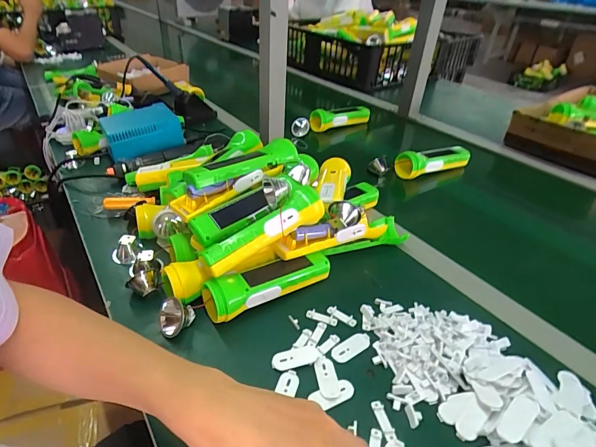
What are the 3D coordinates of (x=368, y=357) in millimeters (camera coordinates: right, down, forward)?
(75, 146, 412)

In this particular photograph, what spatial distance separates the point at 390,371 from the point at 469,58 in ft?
7.687

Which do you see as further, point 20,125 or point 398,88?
point 20,125

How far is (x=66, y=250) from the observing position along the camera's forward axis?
4.365 feet

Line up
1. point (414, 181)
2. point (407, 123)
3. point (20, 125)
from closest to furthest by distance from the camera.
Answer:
point (414, 181)
point (407, 123)
point (20, 125)

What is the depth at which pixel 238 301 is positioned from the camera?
0.421 metres

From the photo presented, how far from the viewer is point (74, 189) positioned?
68.8 centimetres

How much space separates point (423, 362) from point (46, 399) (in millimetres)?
869

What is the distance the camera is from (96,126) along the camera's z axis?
79.3cm

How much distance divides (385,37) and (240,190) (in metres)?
0.990

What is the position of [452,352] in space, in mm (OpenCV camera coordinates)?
(160, 136, 408)

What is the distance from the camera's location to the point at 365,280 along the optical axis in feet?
1.712

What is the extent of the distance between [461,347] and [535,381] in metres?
0.069

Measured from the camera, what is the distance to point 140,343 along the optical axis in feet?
0.983

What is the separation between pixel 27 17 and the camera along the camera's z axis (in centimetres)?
152.1

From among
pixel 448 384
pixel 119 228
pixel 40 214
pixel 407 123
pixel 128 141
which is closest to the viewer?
pixel 448 384

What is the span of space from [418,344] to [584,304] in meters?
0.461

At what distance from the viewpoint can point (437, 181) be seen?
824 mm

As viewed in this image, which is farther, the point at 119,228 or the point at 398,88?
the point at 398,88

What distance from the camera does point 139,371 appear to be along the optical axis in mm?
260

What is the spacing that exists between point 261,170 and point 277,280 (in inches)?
6.14

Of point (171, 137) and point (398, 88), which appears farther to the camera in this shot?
point (398, 88)

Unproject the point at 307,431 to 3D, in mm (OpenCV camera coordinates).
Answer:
(5, 139, 250)
